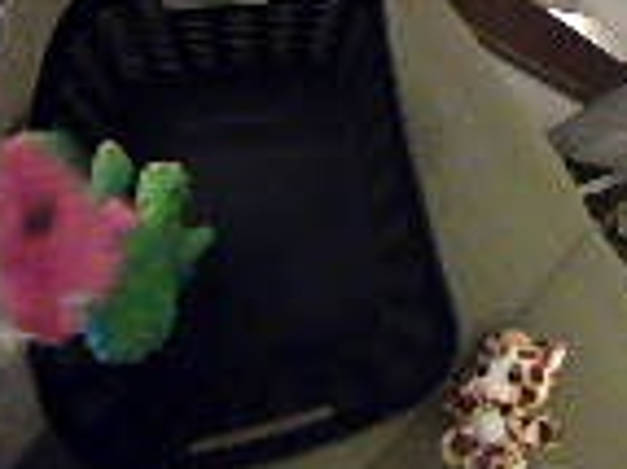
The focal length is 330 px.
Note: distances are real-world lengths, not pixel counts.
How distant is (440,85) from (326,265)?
295 mm

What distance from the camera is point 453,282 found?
362 mm

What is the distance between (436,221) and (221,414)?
0.30m

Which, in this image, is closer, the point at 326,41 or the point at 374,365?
the point at 374,365

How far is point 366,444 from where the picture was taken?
1.064 feet

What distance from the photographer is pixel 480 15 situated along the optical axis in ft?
11.52

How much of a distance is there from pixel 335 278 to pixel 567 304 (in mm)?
333

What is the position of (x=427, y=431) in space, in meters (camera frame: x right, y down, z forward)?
(0.107, 0.225, 0.329)

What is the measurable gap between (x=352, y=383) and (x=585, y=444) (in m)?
0.40

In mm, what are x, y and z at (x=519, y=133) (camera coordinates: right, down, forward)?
(296, -158, 415)

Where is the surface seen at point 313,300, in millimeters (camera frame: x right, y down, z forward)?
(-2, 64, 342)

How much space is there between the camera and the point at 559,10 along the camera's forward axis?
3.37 m

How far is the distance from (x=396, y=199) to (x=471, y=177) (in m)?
0.20

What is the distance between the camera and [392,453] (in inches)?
12.71

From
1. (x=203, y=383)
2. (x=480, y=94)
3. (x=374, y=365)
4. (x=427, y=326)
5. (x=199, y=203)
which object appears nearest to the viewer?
(x=427, y=326)

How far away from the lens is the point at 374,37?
0.872 ft

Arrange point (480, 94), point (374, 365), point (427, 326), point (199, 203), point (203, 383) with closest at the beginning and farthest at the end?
1. point (427, 326)
2. point (374, 365)
3. point (203, 383)
4. point (199, 203)
5. point (480, 94)

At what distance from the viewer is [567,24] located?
345.9cm

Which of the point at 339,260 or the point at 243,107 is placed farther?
the point at 243,107

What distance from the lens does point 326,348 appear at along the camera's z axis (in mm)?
330

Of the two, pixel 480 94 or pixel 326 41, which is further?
pixel 480 94

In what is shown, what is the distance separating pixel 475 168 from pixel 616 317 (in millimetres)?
352

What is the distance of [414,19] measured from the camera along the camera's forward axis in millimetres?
438
